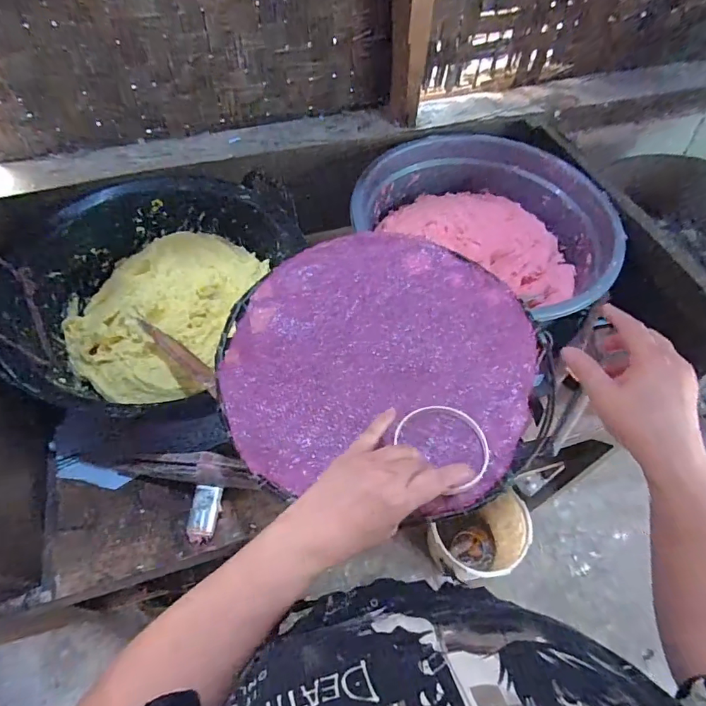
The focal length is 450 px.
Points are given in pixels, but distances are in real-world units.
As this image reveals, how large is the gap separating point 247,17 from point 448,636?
0.939m

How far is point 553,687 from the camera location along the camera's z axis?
0.246 m

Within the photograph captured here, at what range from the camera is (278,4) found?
0.781m

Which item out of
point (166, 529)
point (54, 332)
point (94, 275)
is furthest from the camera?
point (94, 275)

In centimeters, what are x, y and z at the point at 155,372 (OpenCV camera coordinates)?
(-27.3, 2.7, 62.5)

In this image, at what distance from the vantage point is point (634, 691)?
0.819 ft

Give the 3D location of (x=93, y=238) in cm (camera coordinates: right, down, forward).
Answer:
(-41.4, -18.3, 72.3)

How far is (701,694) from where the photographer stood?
305 mm

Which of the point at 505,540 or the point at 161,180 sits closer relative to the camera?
the point at 161,180

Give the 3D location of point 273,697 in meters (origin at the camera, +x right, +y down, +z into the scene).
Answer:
(-0.046, 0.198, 0.260)

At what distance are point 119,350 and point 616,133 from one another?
1.232 meters

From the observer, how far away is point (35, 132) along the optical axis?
0.818 m

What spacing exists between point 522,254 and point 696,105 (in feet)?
2.914

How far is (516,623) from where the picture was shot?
0.987 ft

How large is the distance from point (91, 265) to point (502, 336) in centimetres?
64.1

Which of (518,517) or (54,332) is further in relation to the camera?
(518,517)

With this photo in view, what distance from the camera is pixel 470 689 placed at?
24.7cm

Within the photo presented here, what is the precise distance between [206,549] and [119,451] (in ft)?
0.637

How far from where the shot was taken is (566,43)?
3.360 feet

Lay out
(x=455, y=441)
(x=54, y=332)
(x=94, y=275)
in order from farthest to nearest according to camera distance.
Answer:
(x=94, y=275)
(x=54, y=332)
(x=455, y=441)

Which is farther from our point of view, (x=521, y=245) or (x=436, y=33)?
(x=436, y=33)

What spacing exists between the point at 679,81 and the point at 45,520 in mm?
1623

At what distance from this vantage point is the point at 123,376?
631mm
